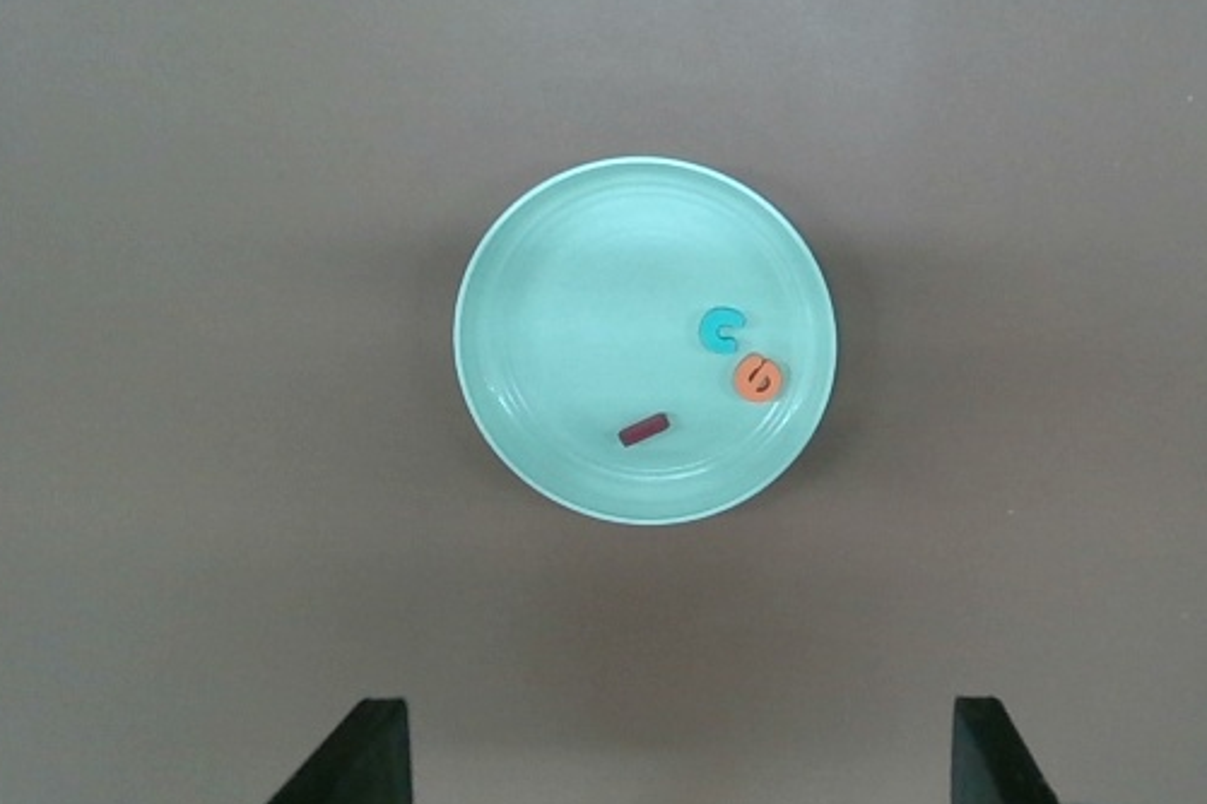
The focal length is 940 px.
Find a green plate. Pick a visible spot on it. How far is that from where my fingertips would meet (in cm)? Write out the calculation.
Where the fingertips would meet: pixel (683, 719), depth ≈ 16.4 cm
Green plate: pixel (593, 282), depth ≈ 49.6 cm
Ahead = object depth − fingertip depth = 49.6 − 16.4 = 33.2 cm
Right of the fingertips ≈ -6.8 cm
Down from the fingertips ≈ -10.7 cm
Total distance = √(ahead² + right² + down²) = √(33.2² + (-6.8)² + (-10.7)²) = 35.5 cm
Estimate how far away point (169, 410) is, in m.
0.512
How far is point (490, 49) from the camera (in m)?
0.465
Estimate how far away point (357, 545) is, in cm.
53.8
